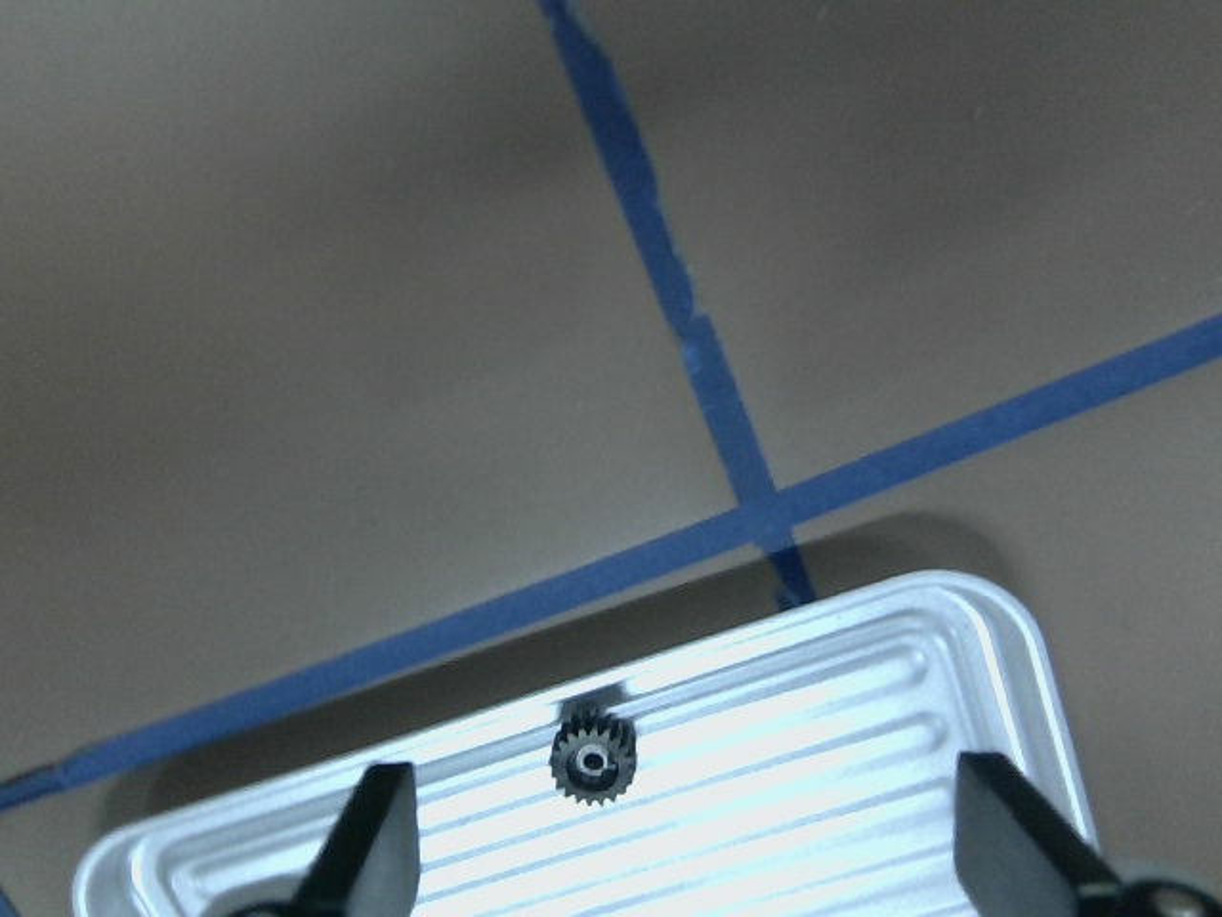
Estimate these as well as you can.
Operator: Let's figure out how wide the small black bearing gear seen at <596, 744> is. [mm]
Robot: 21 millimetres
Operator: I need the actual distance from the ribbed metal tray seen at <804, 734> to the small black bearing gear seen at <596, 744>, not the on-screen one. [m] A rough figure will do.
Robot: 0.05 metres
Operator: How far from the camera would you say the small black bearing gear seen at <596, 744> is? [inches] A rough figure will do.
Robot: 9 inches
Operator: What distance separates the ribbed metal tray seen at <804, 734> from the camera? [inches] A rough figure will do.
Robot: 9 inches
